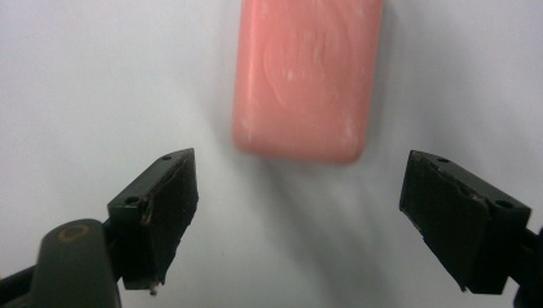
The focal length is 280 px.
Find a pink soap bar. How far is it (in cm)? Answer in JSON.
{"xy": [307, 50], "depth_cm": 10.3}
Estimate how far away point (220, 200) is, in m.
0.142
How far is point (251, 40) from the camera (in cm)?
10.6
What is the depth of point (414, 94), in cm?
13.2
